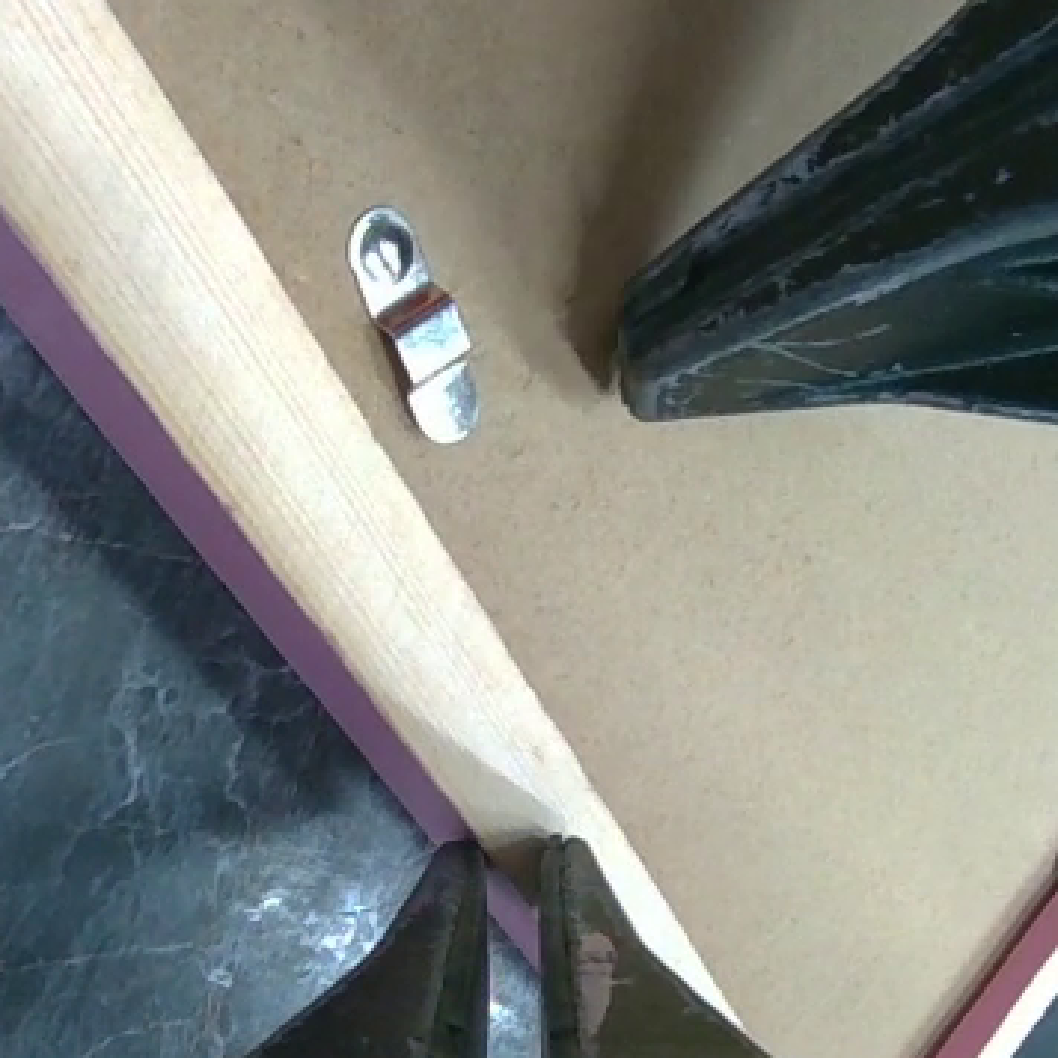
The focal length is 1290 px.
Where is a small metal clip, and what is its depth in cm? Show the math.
Pixel: (414, 310)
Opposite edges: (372, 213), (465, 434)
Size in pixels = √((465 − 372)² + (434 − 213)²) = 240 px
Real size ≈ 2.3 cm
Distance = focal length × real size ÷ size in pixels = 1290 × 2.3 ÷ 240 = 12.4 cm
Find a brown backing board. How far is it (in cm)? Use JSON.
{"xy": [860, 616], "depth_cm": 19.0}
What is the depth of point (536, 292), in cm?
13.3
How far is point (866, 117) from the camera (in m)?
0.11
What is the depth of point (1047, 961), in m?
0.26
